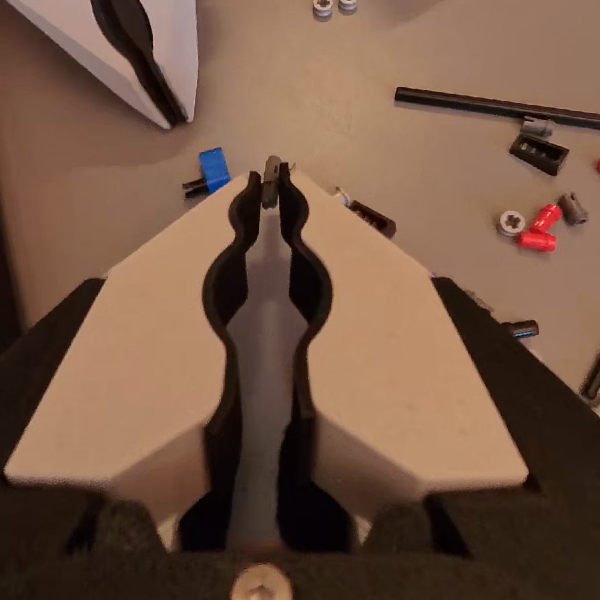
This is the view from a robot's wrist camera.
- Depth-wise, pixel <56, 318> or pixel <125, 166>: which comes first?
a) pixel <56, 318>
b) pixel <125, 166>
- a
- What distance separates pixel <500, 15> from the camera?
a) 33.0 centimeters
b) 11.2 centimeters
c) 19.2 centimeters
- c
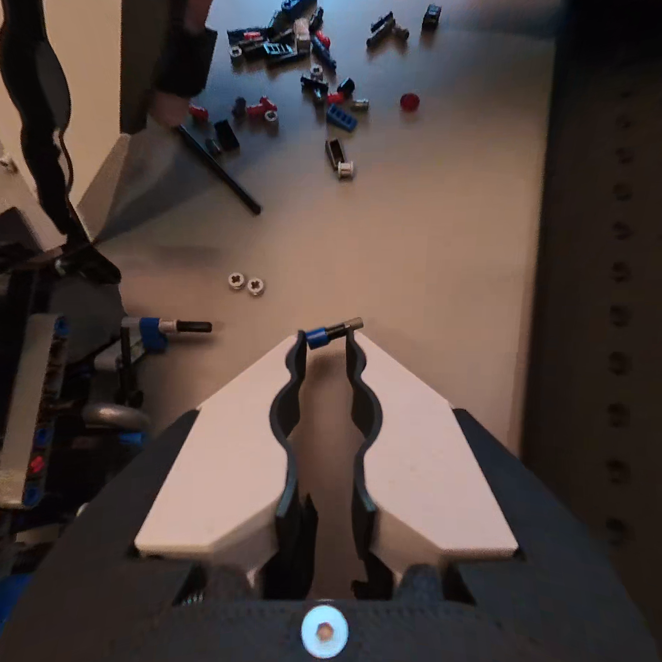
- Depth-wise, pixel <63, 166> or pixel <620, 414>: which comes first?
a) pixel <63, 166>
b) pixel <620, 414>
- b
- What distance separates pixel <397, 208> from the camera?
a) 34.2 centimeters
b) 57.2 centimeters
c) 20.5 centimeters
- c
